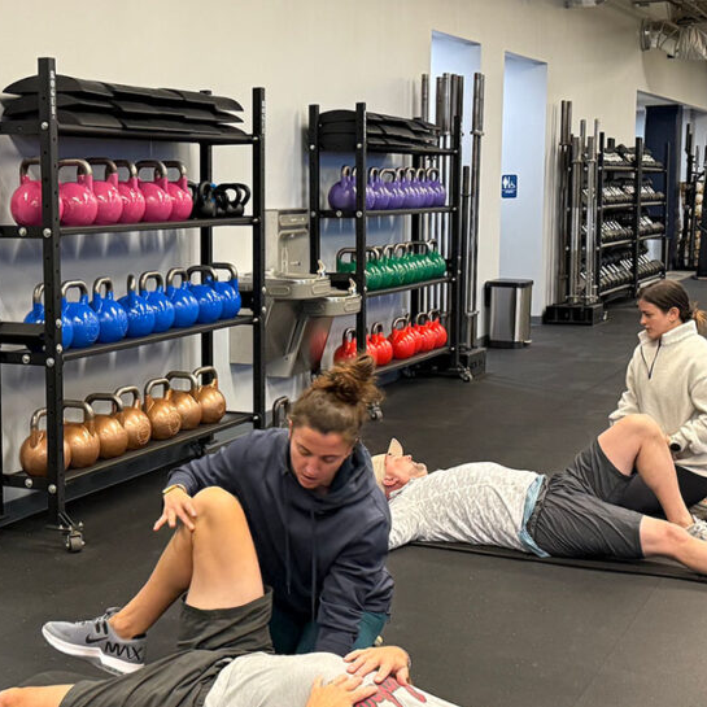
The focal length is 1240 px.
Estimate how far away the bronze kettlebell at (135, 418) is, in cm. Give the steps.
Edges: (122, 387), (143, 447)
Physical span ≈ 28.4 cm
Span in pixels = sqrt((143 - 122)^2 + (447 - 387)^2) = 64 px
Distance = focal length * physical span / span in pixels = 1240 * 28.4 / 64 = 550.2 cm
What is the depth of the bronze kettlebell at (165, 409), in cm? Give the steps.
Edges: (152, 380), (171, 438)
Physical span ≈ 28.3 cm
Span in pixels = sqrt((171 - 152)^2 + (438 - 380)^2) = 61 px
Distance = focal length * physical span / span in pixels = 1240 * 28.3 / 61 = 575.3 cm
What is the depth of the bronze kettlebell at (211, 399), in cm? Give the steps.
Edges: (202, 366), (216, 423)
Physical span ≈ 29.1 cm
Span in pixels = sqrt((216 - 202)^2 + (423 - 366)^2) = 59 px
Distance = focal length * physical span / span in pixels = 1240 * 29.1 / 59 = 611.6 cm
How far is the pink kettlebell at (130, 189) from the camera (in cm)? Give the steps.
Edges: (129, 162), (134, 224)
Physical span ≈ 27.0 cm
Span in pixels = sqrt((134 - 129)^2 + (224 - 162)^2) = 62 px
Distance = focal length * physical span / span in pixels = 1240 * 27.0 / 62 = 540.0 cm
